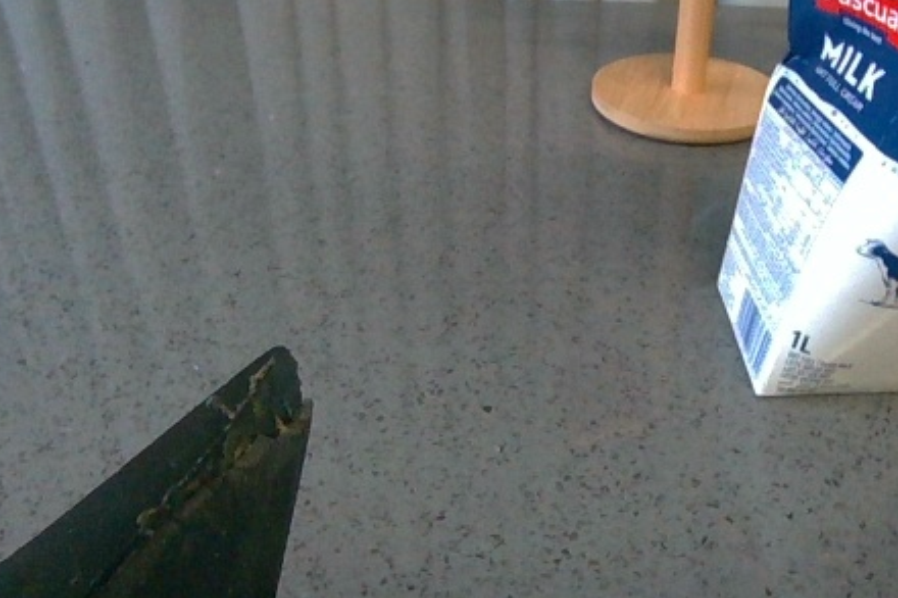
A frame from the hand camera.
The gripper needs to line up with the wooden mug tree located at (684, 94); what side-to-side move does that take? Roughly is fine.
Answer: right 8 cm
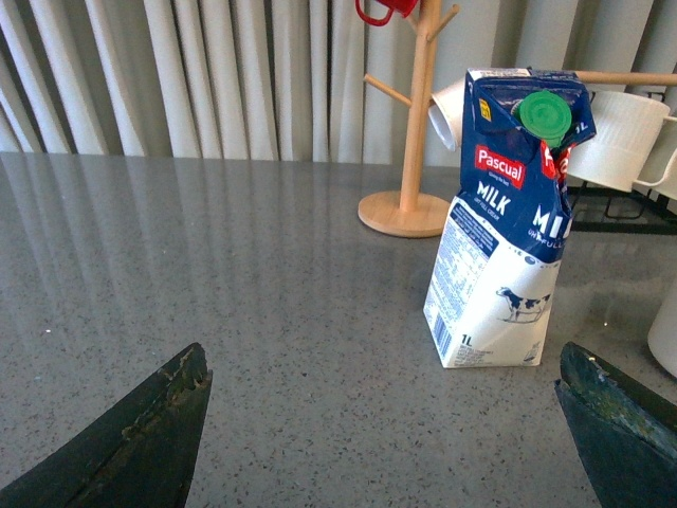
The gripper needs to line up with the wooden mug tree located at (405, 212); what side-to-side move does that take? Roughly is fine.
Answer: right 8 cm
